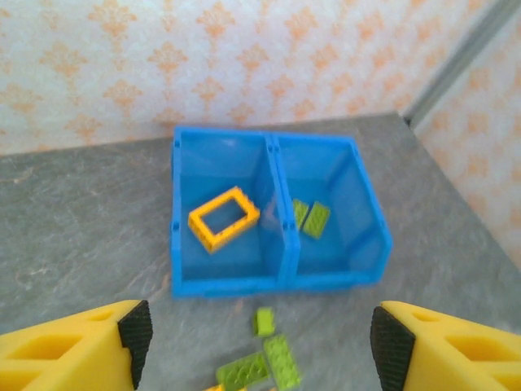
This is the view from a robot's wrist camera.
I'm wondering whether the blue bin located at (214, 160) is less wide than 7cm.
No.
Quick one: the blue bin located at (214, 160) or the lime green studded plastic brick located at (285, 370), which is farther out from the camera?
The blue bin.
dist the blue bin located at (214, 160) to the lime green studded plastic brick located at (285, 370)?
33.6cm.
